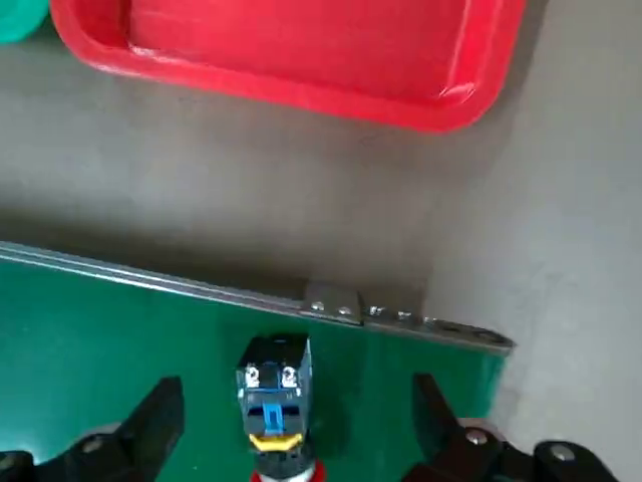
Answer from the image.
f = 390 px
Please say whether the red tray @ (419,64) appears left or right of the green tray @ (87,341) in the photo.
Right.
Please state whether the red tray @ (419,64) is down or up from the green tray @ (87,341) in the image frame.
Up.
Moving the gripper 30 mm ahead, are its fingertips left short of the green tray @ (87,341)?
Yes.
